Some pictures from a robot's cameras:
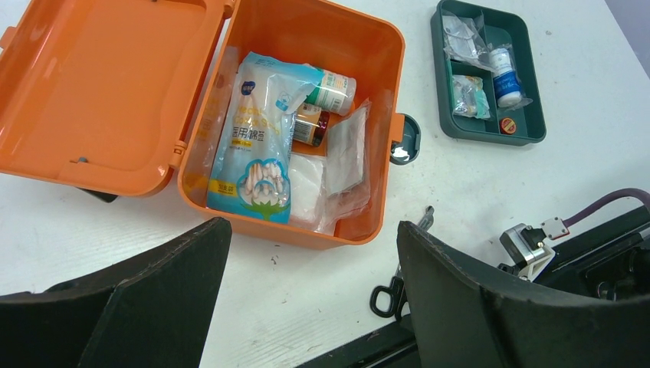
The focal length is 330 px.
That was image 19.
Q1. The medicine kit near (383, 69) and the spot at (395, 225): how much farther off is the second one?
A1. approx. 6.2 cm

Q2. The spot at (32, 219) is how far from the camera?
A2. approx. 31.2 cm

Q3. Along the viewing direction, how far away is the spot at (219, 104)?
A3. approx. 30.0 cm

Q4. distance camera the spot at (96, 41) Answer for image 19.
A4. approx. 28.4 cm

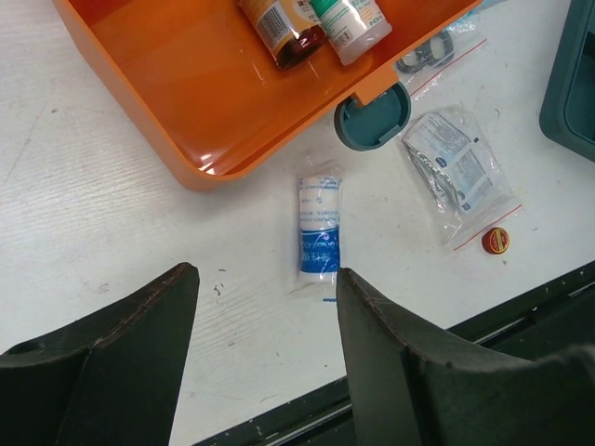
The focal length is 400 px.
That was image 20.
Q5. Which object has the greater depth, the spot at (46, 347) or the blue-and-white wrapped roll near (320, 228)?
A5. the blue-and-white wrapped roll near (320, 228)

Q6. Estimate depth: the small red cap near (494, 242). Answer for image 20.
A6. approx. 39.0 cm

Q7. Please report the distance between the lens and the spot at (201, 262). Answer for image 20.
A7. approx. 30.7 cm

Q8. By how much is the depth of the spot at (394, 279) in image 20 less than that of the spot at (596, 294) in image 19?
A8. 7.9 cm

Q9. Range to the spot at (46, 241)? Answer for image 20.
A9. approx. 27.2 cm

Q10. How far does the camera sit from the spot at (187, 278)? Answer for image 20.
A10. approx. 13.3 cm

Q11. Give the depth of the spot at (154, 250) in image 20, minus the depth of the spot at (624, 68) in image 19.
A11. -28.3 cm

